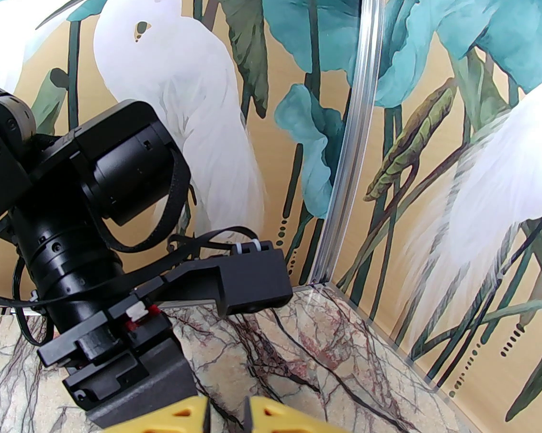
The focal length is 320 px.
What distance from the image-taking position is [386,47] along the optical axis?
0.521m

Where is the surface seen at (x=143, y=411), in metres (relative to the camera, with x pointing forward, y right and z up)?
(0.118, -0.056, -0.090)

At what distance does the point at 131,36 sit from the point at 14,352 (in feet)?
1.590

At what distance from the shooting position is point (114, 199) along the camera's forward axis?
17.1 cm

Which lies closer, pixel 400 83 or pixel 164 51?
pixel 164 51

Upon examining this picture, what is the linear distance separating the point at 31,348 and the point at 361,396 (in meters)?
0.467

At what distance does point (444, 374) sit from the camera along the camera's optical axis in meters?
0.415

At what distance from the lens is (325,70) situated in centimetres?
54.0

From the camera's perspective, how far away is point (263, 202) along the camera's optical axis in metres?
0.589

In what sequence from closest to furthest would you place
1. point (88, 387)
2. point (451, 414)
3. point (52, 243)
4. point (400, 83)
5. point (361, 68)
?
point (88, 387) → point (52, 243) → point (451, 414) → point (400, 83) → point (361, 68)

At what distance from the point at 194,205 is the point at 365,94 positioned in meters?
0.383

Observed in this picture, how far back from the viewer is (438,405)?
365 millimetres

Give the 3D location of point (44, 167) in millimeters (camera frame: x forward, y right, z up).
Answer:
(140, -121, 28)

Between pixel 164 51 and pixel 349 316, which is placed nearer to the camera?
pixel 164 51

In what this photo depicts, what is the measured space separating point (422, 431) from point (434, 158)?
408 mm

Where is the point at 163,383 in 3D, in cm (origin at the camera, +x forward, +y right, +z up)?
(12.6, -4.7, -7.7)

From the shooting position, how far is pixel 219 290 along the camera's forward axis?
18.4 centimetres

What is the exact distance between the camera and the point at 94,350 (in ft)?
0.376

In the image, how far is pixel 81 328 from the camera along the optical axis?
117mm

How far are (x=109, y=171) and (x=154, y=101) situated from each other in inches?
12.39

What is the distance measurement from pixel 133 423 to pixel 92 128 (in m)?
0.156

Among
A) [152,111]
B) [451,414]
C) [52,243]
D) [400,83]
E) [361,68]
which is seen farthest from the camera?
[361,68]
